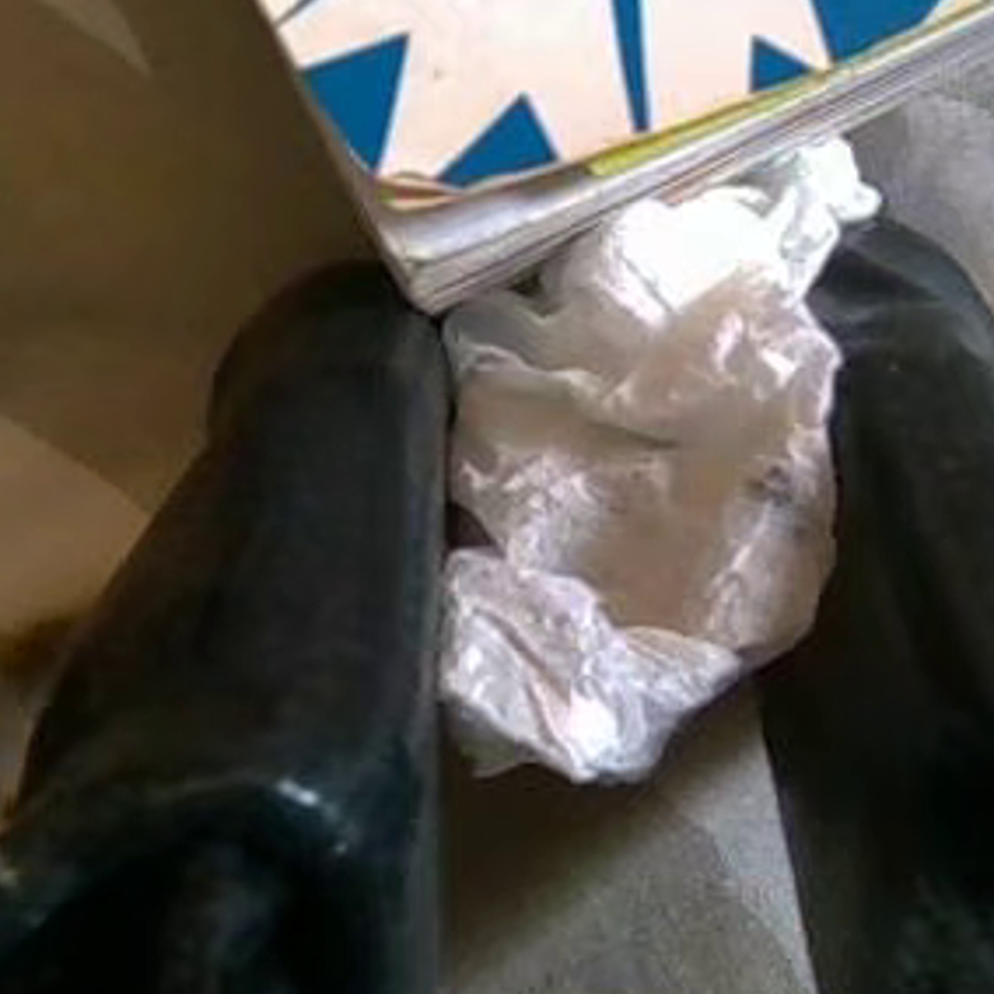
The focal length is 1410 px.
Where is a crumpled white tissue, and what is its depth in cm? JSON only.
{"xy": [621, 498], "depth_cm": 7.7}
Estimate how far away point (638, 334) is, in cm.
7.6
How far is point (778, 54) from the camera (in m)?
0.078
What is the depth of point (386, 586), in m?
0.062
